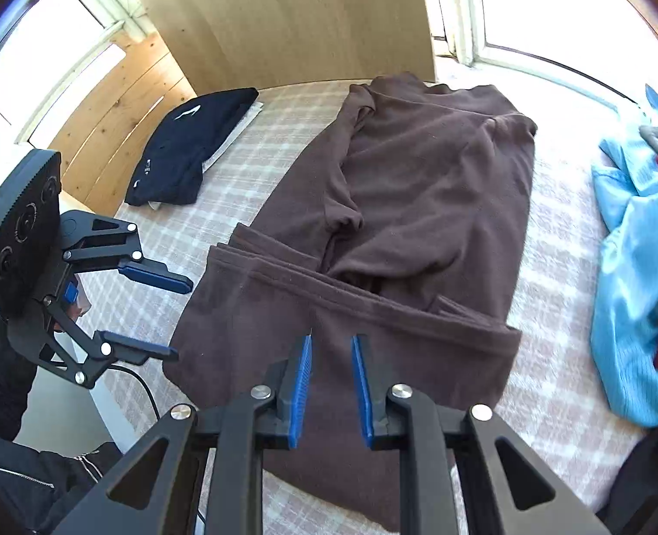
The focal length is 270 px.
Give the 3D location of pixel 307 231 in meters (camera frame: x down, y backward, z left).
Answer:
(-0.031, -0.229, 0.019)

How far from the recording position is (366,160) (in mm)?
248

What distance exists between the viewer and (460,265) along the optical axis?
187 mm

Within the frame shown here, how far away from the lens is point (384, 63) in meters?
0.290

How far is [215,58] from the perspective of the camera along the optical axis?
1.336 feet

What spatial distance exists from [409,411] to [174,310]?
11.49 inches

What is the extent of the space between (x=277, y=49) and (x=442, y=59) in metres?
0.273

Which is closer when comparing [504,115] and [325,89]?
[504,115]

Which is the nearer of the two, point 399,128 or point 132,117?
point 399,128

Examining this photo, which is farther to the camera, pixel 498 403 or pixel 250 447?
pixel 498 403

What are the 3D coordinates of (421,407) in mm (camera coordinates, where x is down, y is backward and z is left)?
(42, -68, -28)

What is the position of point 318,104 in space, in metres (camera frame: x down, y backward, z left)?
(-0.235, -0.332, 0.015)

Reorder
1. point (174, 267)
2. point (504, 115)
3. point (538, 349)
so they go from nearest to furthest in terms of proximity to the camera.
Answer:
1. point (538, 349)
2. point (504, 115)
3. point (174, 267)

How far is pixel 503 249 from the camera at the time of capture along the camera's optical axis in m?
0.179

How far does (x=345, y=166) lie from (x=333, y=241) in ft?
0.281

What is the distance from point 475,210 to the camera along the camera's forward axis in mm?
192

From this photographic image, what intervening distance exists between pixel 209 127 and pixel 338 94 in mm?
207

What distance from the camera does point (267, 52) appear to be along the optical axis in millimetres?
355

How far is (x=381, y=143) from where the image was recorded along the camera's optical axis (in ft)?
0.823

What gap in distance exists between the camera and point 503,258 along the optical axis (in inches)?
6.96

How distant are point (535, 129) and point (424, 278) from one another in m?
0.218

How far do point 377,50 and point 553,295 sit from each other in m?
0.361

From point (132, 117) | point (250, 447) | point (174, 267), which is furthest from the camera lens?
point (132, 117)
